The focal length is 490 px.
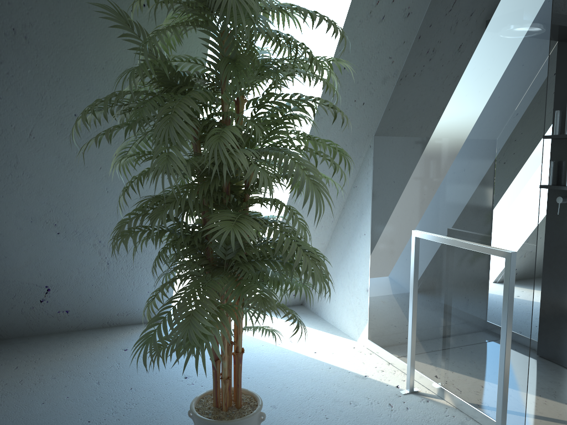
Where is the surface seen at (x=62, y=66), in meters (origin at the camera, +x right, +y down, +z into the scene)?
(-0.98, -0.65, 2.18)

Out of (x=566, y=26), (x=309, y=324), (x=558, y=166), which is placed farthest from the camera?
(x=309, y=324)

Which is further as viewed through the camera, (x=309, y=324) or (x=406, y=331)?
(x=309, y=324)

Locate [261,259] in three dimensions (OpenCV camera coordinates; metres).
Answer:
(-0.08, 0.18, 1.84)

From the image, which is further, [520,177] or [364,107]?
[364,107]

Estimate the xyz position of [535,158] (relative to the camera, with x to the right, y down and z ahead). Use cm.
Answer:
(101, -22, 196)

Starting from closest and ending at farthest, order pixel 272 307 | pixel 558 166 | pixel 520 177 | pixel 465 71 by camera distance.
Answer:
pixel 272 307, pixel 520 177, pixel 465 71, pixel 558 166

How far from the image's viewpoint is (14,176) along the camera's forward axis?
8.14ft

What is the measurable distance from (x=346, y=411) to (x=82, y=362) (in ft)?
5.25

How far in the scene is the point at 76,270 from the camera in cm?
306

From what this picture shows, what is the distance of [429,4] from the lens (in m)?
2.51

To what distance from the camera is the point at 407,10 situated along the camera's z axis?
98.9 inches

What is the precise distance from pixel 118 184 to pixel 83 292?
3.08 ft

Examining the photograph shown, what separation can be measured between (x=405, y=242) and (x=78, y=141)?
5.97 ft

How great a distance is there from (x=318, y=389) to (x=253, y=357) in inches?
21.6

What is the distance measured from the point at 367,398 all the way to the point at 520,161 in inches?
54.2

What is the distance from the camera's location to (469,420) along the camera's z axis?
2.31 meters

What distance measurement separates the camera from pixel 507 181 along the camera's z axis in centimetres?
210

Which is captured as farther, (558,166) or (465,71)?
(558,166)

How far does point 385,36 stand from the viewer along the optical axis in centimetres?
258

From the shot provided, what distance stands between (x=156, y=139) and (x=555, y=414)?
2.26m

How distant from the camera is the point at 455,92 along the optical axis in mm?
2362

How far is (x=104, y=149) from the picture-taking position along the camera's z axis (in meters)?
2.53
